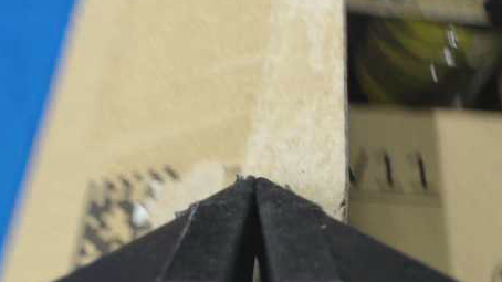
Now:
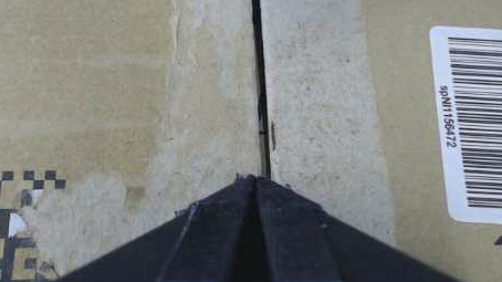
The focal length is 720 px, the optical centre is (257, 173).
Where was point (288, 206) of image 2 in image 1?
on the gripper
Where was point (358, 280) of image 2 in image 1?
on the gripper
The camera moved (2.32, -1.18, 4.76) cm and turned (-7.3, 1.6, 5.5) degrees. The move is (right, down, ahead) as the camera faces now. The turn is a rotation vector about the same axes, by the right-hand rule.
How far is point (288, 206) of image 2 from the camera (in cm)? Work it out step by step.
Match in image 1: it moves with the camera, so can't triangulate
Depth by eye: about 13.4 cm
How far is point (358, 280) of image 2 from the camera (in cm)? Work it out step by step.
Match in image 1: it moves with the camera, so can't triangulate
Depth by eye: about 9.9 cm
